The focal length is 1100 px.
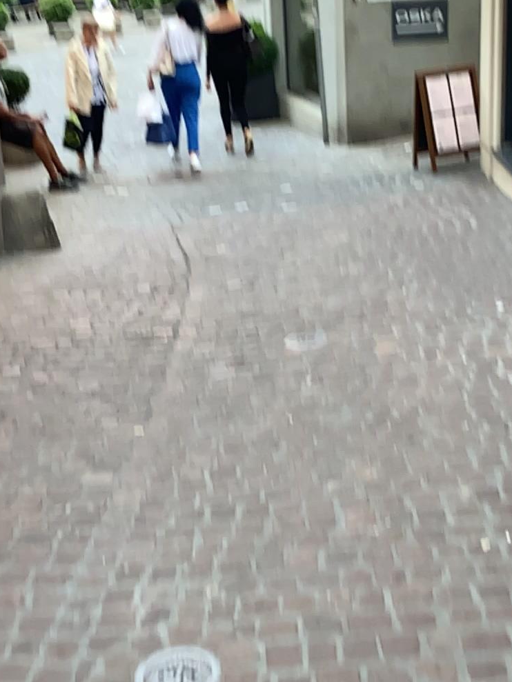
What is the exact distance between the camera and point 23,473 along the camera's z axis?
3823 mm

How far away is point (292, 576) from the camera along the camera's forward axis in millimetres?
3006

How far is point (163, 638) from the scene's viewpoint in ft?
9.11

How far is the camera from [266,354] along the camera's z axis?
4.93 m

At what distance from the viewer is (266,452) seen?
3.86 meters

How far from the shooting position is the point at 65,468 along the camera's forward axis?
3.85 m

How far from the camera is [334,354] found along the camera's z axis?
4.85 meters

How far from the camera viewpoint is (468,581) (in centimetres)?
290

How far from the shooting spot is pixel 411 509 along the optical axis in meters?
3.34
